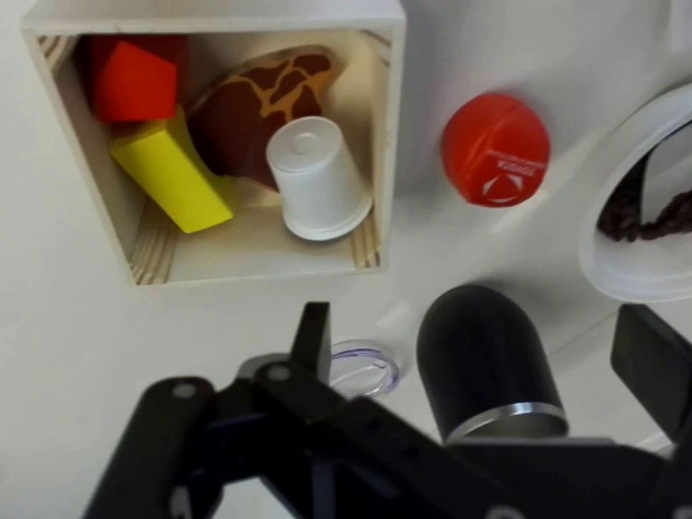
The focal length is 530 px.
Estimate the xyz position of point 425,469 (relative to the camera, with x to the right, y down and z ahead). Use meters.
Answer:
(0.012, 0.032, 0.079)

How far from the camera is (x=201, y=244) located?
0.288 m

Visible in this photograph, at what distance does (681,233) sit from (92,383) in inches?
17.22

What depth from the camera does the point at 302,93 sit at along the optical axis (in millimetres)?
257

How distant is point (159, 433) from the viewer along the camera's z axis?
0.096m

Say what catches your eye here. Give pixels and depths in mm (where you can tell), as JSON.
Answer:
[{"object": "white bowl", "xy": [601, 253], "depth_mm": 321}, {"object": "clear lid", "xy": [363, 367]}, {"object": "light wooden box", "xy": [215, 16]}, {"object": "black tumbler", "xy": [486, 353], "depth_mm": 334}, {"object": "red bottle cap", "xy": [497, 151], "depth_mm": 253}]

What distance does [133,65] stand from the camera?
0.213 meters

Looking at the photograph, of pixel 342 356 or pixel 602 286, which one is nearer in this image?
pixel 602 286

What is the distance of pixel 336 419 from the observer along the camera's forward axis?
0.301 ft

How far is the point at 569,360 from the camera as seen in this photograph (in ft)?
1.546

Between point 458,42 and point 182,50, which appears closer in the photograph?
point 182,50

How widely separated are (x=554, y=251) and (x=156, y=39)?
0.284 meters

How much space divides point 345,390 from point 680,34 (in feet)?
1.105

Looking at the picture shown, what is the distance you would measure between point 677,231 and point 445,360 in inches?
6.94

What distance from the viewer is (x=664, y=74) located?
0.281 metres

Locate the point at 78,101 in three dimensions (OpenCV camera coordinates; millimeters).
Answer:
(-105, -62, 214)

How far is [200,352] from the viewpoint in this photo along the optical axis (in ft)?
1.318
